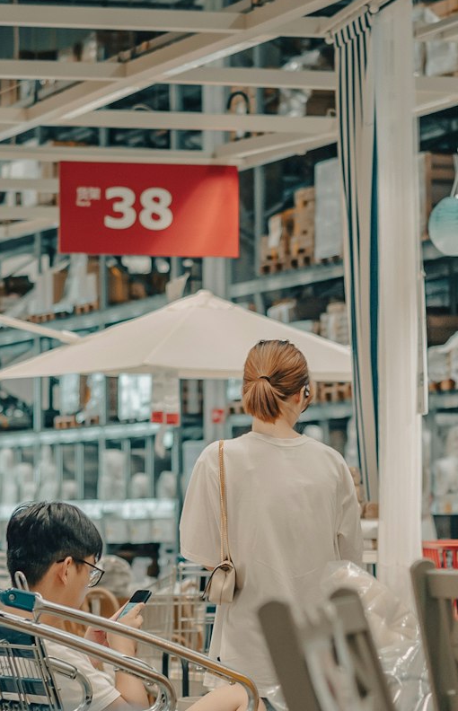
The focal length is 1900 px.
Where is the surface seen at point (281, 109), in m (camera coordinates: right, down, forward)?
(0.42, -1.98, 15.35)

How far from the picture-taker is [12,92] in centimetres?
1533

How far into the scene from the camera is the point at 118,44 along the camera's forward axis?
14.5 metres

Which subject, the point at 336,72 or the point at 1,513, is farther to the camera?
the point at 1,513

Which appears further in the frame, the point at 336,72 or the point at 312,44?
the point at 312,44

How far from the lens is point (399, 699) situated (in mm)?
4576

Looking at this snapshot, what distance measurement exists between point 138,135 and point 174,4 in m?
1.68

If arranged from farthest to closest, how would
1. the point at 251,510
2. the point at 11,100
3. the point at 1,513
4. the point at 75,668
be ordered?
the point at 1,513 > the point at 11,100 > the point at 251,510 > the point at 75,668

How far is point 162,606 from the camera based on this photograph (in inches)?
371

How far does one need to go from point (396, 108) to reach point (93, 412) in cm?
1161

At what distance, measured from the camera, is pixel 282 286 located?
644 inches

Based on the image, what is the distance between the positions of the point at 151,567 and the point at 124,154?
576 cm

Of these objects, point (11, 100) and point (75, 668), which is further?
point (11, 100)

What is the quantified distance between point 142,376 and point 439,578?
16.4 meters

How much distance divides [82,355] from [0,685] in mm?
7620

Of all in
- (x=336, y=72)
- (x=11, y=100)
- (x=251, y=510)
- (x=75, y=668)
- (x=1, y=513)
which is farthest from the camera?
(x=1, y=513)

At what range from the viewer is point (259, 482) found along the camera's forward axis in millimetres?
5422

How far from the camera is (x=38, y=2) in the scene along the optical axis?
22.3 m

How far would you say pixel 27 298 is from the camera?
21.6 meters

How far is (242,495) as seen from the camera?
5.42 m

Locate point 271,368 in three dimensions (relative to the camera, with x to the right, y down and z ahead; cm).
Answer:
(12, 4, 543)

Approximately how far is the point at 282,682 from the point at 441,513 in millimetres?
11649

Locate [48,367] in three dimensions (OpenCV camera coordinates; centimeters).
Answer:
(-116, 8, 1223)
